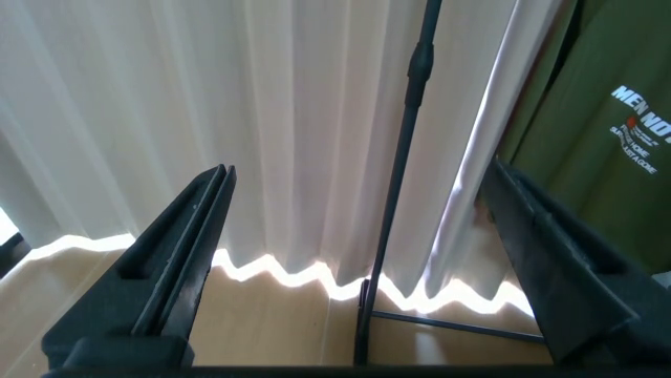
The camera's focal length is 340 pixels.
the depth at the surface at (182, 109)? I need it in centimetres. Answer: approx. 84.1 cm
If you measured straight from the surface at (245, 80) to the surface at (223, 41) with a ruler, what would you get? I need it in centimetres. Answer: approx. 9.6 cm
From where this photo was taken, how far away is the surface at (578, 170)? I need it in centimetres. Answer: approx. 58.9 cm
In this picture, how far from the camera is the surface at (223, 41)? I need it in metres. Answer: approx. 0.724 m
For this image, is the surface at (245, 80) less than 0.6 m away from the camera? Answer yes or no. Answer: no
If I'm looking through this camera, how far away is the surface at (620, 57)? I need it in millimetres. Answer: approx. 502 mm
